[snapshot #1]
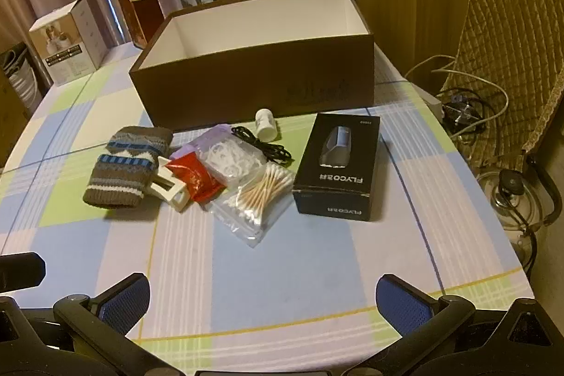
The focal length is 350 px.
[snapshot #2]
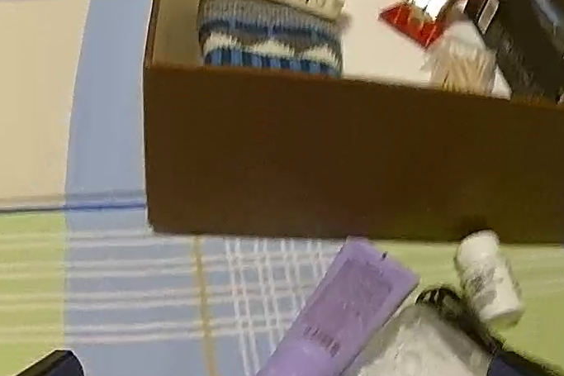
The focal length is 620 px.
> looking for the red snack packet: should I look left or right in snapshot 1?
left
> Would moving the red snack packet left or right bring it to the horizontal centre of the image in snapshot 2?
left
